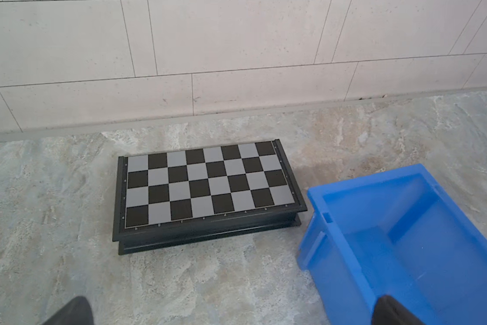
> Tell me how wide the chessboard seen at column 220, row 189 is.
Approx. 11.9 centimeters
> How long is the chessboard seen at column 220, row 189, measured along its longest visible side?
Approx. 23.8 centimeters
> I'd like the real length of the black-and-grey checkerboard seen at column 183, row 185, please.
Approx. 21.6 centimeters
